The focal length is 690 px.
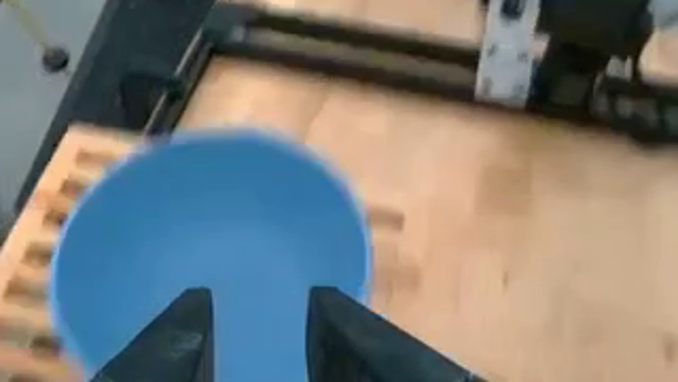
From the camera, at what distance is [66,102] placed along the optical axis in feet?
3.430

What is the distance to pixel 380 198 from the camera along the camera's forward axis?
655 mm

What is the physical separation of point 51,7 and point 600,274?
73.96 inches

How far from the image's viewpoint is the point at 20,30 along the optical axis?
6.348 feet

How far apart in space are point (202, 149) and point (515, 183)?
401 mm

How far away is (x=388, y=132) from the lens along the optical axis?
27.70 inches

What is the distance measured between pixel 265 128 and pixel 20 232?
0.327 meters

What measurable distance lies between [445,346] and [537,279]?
106 millimetres

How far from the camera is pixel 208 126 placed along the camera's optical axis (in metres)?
0.690

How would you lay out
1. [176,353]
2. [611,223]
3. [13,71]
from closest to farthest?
[176,353]
[611,223]
[13,71]

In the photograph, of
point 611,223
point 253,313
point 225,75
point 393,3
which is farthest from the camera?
point 393,3

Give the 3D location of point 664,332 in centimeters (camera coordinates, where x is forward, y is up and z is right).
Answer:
(59.9, -11.2, 25.3)

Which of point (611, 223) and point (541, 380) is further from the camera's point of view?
point (611, 223)

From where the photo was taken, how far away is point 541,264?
0.627 meters

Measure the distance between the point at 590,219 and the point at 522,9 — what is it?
0.258m

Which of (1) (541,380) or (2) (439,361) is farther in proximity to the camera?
(1) (541,380)

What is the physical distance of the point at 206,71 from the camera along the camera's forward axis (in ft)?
2.411

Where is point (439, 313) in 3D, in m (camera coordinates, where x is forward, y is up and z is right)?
(0.589, -0.100, 0.079)

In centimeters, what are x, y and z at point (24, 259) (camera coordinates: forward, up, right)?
(39.7, -4.3, -19.4)

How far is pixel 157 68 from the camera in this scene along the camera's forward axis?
0.686 meters

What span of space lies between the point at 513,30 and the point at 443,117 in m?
0.133

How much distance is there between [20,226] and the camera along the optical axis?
408 mm

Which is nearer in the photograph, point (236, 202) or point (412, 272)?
point (236, 202)
